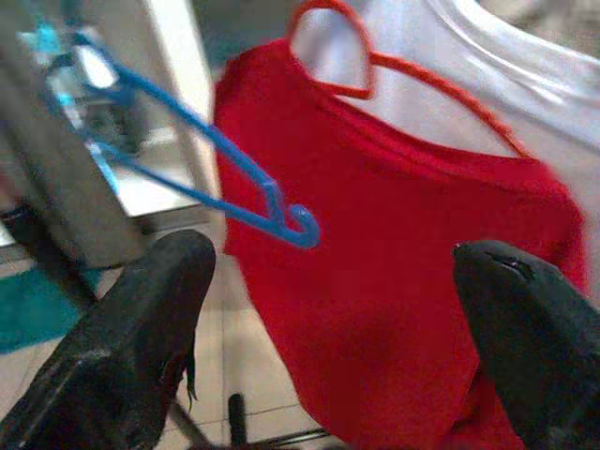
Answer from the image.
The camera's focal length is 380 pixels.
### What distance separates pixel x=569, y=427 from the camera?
About 6 cm

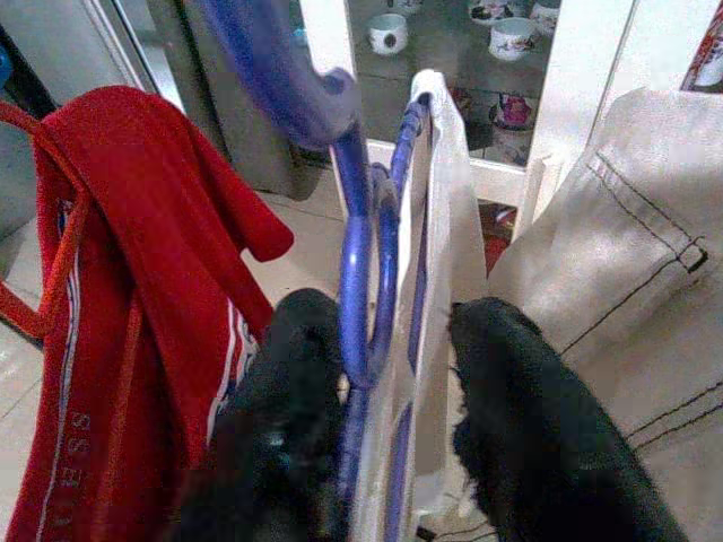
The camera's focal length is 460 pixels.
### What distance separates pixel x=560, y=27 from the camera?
About 44 cm

